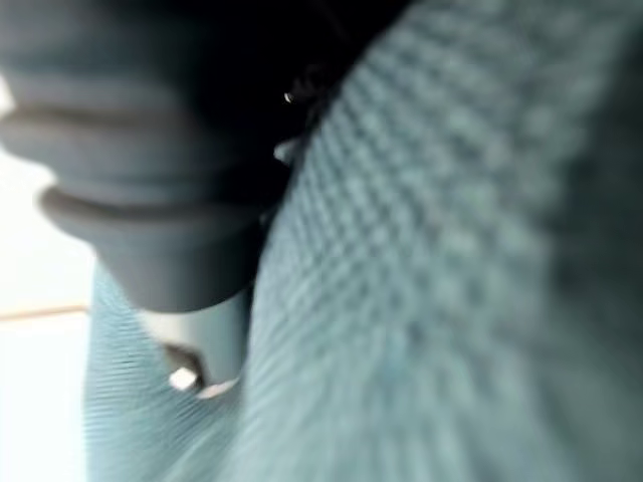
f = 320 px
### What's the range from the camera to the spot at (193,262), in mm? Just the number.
81

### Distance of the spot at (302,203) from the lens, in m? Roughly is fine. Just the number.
0.07

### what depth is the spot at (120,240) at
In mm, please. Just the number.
73

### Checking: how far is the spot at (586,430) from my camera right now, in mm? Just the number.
28

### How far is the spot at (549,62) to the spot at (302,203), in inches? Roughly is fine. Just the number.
2

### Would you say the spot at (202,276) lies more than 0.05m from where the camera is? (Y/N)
Y.

